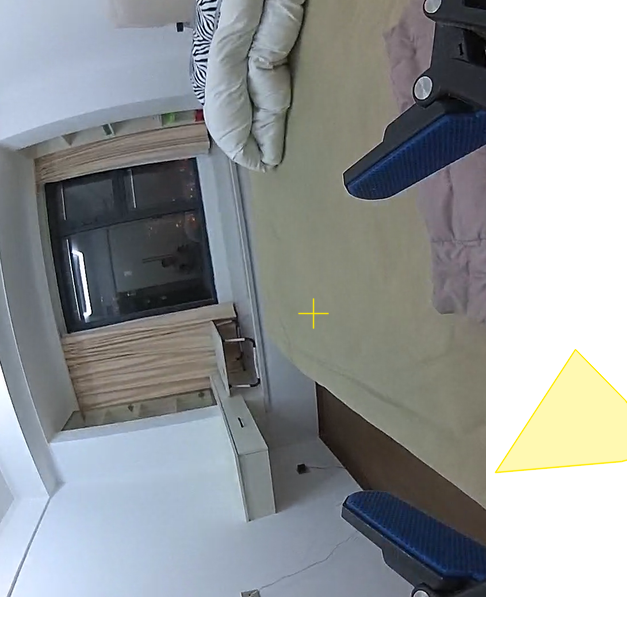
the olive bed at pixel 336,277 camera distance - 90.0 centimeters.
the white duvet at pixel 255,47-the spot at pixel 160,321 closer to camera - The white duvet at pixel 255,47.
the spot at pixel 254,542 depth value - 151.8 centimeters.
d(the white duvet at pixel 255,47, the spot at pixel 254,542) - 208.5 centimeters.
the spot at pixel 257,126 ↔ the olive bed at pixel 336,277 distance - 60.2 centimeters.
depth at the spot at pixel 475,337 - 38.0 centimeters.
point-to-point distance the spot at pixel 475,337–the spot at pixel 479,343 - 1.0 centimeters.
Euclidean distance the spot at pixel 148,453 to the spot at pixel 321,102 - 246.5 centimeters.
